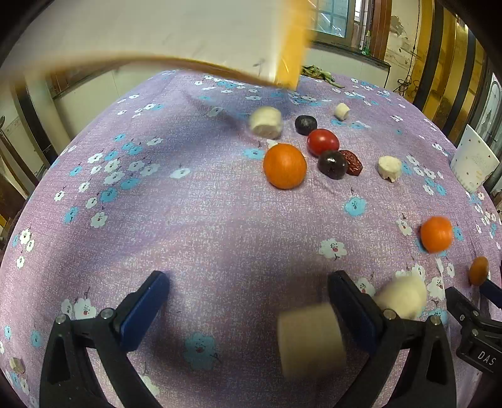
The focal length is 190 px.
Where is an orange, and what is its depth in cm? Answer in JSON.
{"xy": [285, 164], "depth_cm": 13.5}
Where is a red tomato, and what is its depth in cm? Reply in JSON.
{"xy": [321, 141], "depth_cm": 16.1}
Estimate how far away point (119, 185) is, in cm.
15.8
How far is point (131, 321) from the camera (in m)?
0.062
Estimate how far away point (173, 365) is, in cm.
7.9
